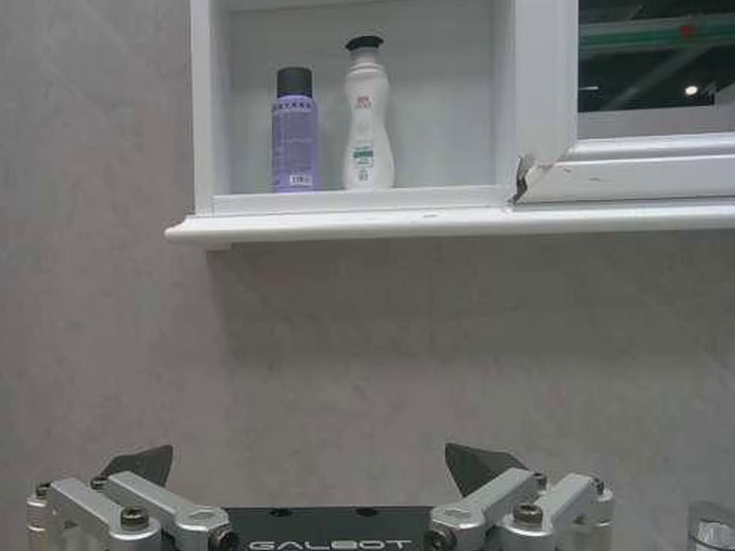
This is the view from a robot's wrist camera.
Measured along its longest side, the purple bottle at (293, 111) is about 11.9 centimeters.
The z-distance from the camera to the purple bottle at (293, 111) is 55.4 centimeters.
To grasp the purple bottle at (293, 111), the gripper must open about 4.2 centimeters.
